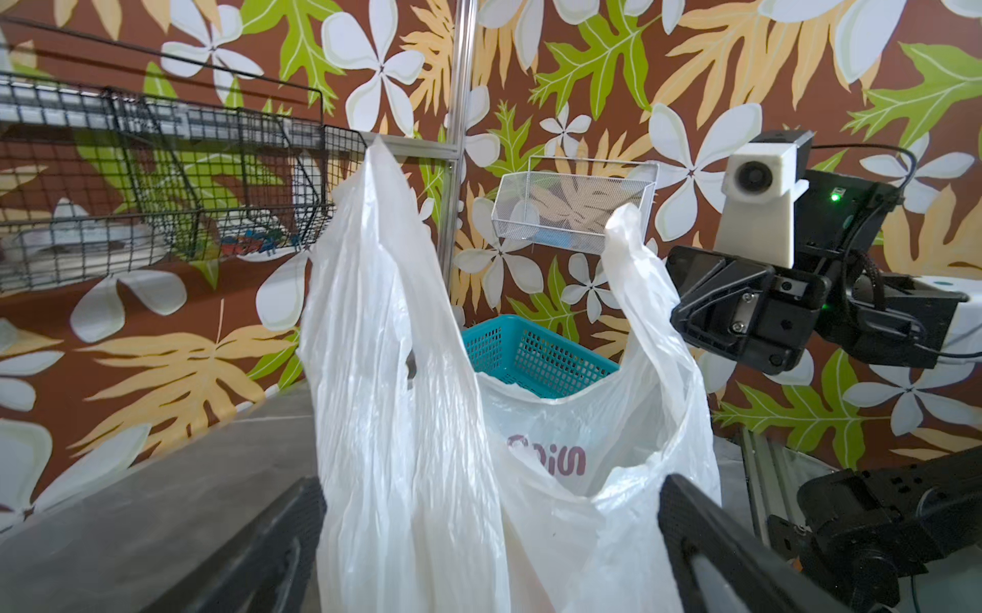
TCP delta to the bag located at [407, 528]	38 millimetres left, 71 millimetres down and 35 millimetres forward.
